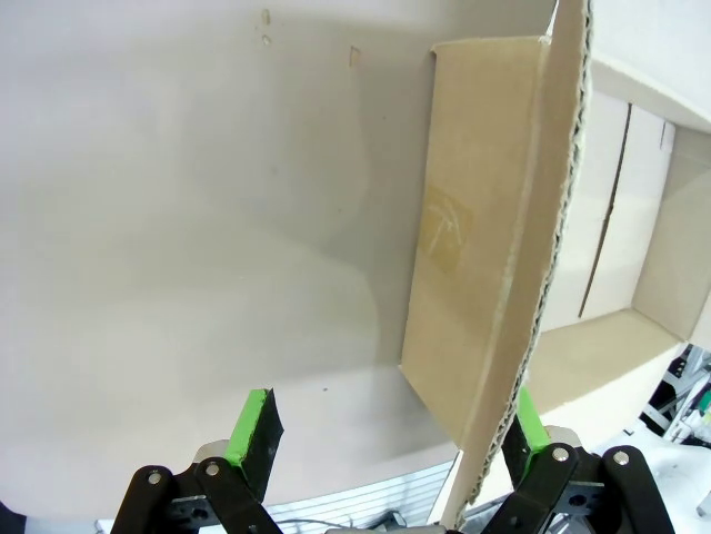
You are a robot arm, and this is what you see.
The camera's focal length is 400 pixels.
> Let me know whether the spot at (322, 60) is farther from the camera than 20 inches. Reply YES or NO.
NO
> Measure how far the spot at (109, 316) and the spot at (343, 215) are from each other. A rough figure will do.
7 inches
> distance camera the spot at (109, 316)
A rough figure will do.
9 inches
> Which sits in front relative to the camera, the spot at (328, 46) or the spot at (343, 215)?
the spot at (328, 46)
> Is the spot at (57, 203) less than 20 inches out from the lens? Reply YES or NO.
YES
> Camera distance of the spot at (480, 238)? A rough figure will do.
8 inches
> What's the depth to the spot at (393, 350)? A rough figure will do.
13 inches
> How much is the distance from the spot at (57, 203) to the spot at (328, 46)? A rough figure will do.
7 inches
